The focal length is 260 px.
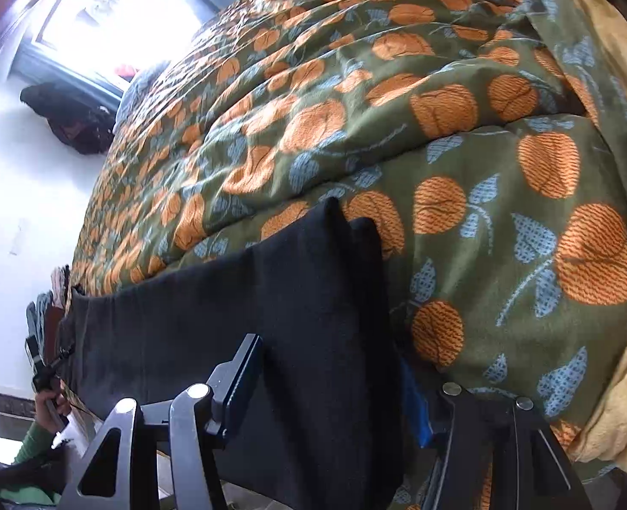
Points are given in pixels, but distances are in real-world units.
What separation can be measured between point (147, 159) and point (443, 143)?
468 millimetres

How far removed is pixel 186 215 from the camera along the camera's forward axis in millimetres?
201

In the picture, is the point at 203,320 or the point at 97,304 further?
the point at 97,304

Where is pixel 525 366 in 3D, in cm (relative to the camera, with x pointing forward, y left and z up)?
(5.6, -6.7, -3.4)

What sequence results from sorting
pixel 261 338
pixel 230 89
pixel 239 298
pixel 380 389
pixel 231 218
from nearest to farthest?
pixel 380 389
pixel 261 338
pixel 239 298
pixel 231 218
pixel 230 89

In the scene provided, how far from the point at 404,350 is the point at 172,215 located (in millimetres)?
227

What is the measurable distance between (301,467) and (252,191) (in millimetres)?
154

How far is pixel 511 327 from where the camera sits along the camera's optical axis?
0.064 meters

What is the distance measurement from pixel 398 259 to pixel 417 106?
0.247 ft

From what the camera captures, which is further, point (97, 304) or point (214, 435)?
point (97, 304)

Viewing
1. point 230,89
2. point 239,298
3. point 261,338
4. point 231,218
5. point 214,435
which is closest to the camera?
point 214,435

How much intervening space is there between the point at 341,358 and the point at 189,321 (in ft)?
0.384

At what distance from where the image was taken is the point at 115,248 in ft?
1.163

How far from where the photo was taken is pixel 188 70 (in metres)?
0.566

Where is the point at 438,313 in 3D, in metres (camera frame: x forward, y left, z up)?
(0.083, -0.044, -0.020)

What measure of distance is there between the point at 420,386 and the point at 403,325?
2.5 centimetres

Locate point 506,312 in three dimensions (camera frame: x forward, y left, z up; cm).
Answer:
(6.6, -6.2, -1.8)

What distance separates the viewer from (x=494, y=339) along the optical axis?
66 mm

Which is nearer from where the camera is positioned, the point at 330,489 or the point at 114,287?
the point at 330,489

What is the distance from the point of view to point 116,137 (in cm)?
98.5

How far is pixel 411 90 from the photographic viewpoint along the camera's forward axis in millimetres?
108

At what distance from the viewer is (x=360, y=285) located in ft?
0.323

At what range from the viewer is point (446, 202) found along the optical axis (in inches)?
3.71
